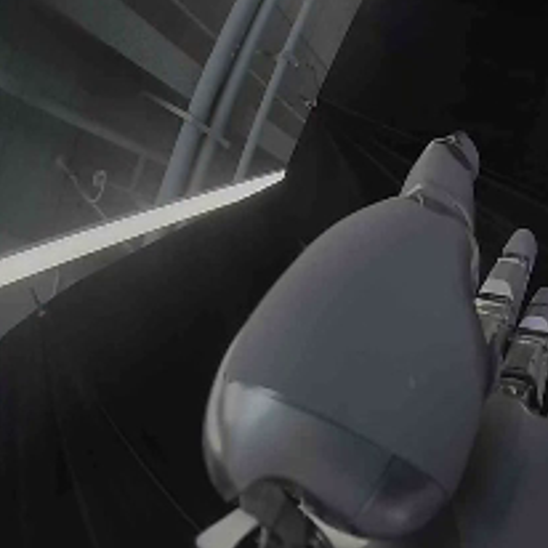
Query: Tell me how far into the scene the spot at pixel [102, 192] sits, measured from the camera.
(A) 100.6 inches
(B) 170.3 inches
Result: (A) 100.6 inches
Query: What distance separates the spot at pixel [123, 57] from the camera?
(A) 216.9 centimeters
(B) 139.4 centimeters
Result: (A) 216.9 centimeters
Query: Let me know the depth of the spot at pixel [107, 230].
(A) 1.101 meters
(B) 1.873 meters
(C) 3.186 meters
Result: (B) 1.873 meters
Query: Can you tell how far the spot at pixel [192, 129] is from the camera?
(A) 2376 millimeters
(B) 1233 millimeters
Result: (A) 2376 millimeters
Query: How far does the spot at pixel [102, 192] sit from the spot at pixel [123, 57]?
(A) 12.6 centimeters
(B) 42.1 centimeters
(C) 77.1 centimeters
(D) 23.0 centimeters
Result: (C) 77.1 centimeters
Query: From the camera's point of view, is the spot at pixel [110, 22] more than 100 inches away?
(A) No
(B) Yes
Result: (A) No
